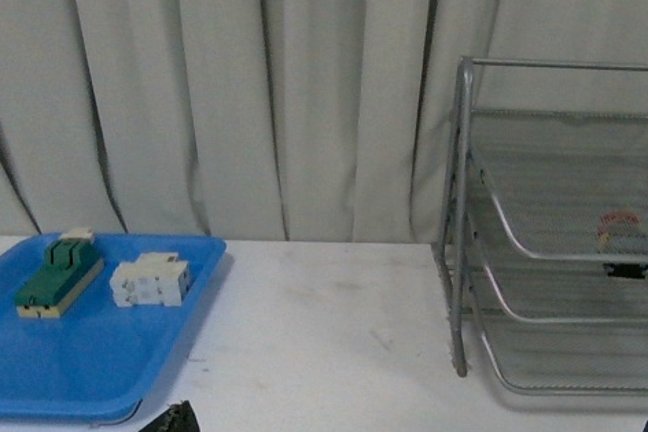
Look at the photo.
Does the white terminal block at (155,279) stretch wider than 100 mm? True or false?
false
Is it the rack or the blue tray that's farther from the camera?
the rack
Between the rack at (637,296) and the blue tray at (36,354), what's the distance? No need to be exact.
650 mm
